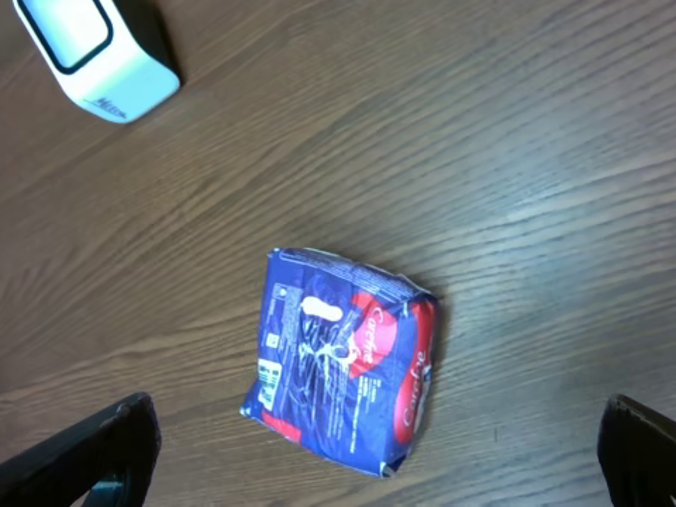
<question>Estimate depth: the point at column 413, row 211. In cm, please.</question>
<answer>34.1 centimeters</answer>
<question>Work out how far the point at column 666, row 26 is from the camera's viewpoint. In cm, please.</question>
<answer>27.1 centimeters</answer>
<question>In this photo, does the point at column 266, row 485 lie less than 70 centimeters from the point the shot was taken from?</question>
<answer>Yes</answer>
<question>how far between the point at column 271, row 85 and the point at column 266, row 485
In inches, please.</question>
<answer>13.4 inches</answer>
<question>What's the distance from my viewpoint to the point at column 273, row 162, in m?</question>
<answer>0.397 meters</answer>
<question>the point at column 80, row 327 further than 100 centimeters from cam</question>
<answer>No</answer>
